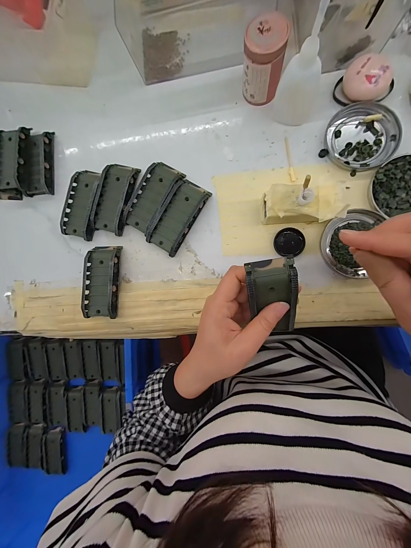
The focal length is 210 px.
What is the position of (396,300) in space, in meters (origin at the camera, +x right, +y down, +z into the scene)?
(0.145, 0.020, 0.157)

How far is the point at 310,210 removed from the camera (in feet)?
0.74

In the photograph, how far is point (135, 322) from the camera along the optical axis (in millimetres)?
278

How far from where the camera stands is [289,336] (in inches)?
14.94

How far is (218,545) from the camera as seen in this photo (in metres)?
0.13

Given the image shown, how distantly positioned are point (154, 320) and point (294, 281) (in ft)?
0.59

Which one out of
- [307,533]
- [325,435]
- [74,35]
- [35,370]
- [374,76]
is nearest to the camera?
[307,533]

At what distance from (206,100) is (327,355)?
0.45 m

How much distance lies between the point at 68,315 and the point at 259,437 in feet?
0.91

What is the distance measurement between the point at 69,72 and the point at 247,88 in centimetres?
26.1

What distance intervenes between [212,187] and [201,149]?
0.185ft

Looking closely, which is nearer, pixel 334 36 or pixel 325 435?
pixel 325 435

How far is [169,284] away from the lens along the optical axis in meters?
0.28

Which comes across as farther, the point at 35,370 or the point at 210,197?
the point at 35,370

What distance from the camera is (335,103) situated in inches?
10.20

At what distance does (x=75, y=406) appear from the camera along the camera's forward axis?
47.1 cm

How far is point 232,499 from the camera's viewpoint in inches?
5.51

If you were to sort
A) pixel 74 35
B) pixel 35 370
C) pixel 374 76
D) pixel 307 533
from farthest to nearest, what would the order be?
pixel 35 370 → pixel 74 35 → pixel 374 76 → pixel 307 533

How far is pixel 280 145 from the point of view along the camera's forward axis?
266mm

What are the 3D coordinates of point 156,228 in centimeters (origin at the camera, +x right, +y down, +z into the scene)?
(-6.5, -6.0, 27.4)

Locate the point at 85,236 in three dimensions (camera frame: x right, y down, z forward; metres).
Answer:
(-0.168, -0.052, 0.291)

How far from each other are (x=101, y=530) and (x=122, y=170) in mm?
361
